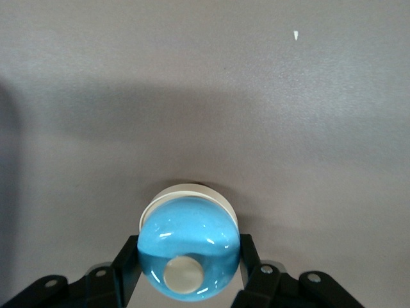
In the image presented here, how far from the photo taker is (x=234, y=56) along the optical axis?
147 millimetres

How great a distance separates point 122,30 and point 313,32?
4.41 inches

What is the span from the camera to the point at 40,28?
0.149 metres

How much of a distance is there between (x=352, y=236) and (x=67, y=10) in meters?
0.231

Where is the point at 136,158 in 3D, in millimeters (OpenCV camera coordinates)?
(-46, 2, 163)

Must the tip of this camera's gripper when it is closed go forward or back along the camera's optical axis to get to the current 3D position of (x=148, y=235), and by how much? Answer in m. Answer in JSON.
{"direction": "back", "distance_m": 0.037}

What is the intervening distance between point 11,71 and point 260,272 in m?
0.187

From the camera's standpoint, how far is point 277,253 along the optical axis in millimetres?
172

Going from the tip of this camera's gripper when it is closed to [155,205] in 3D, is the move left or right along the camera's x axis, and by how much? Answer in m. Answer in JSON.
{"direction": "left", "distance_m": 0.019}

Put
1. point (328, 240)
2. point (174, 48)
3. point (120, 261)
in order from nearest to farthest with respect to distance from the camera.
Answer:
point (120, 261), point (174, 48), point (328, 240)

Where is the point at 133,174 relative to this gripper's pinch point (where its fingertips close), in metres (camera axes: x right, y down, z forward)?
(-0.038, -0.047, 0.001)

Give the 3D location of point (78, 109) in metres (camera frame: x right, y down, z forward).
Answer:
(-0.083, -0.029, 0.158)

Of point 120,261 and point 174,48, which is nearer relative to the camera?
point 120,261

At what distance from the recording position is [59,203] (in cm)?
17.2

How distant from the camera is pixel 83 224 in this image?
0.174m

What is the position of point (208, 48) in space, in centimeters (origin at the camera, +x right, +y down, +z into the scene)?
(0.2, -6.3, 14.7)

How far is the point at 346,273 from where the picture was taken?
0.173 metres

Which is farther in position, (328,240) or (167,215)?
(328,240)

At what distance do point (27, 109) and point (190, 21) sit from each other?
119 mm

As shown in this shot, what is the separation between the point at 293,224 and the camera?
0.548 feet

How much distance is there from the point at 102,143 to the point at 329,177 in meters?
0.149

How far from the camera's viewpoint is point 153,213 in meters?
0.134

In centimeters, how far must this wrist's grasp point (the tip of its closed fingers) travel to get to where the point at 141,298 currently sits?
6.5

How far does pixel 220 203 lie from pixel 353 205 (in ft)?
0.303

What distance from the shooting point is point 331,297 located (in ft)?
0.302

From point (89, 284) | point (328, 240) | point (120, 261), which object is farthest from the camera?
point (328, 240)

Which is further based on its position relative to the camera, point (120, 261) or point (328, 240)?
point (328, 240)
